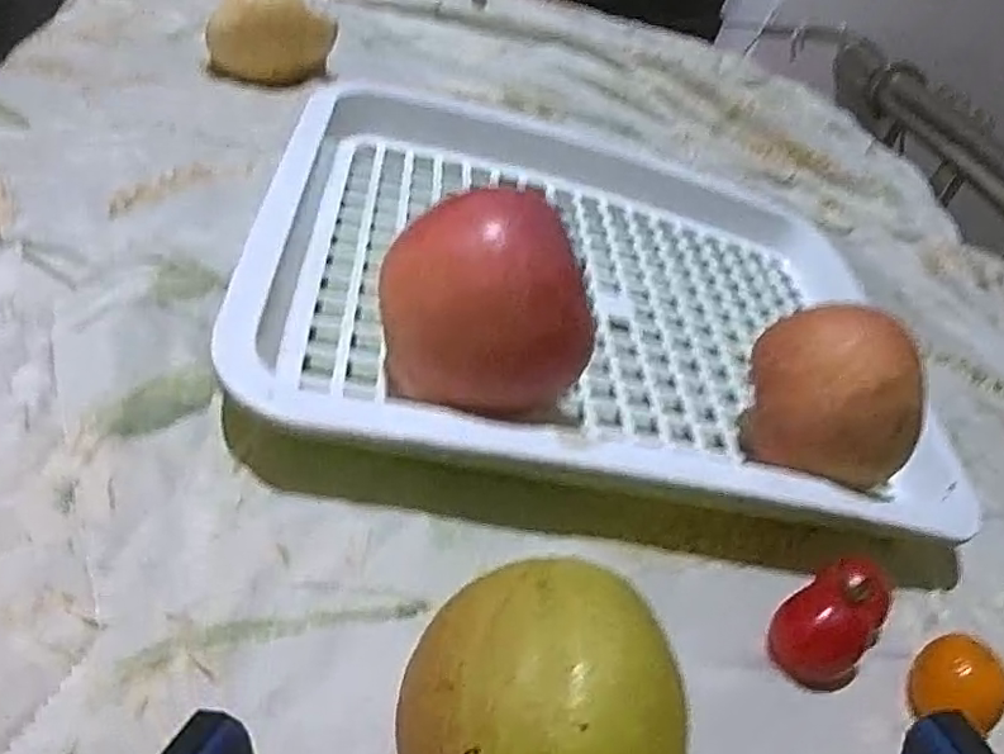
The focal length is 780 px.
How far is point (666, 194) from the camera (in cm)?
43.0
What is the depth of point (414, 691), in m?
0.16
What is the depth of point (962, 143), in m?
0.67
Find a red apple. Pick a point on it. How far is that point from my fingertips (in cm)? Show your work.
Where the fingertips would meet: pixel (572, 694), depth ~ 13.1 cm
Red apple: pixel (484, 292), depth ~ 21.3 cm
Forward = object depth - fingertip depth = 21.3 - 13.1 = 8.2 cm
Right of the fingertips ~ -2.5 cm
Down from the fingertips ~ -9.1 cm
Straight-line distance = sqrt(forward**2 + right**2 + down**2) = sqrt(8.2**2 + (-2.5)**2 + (-9.1)**2) = 12.5 cm
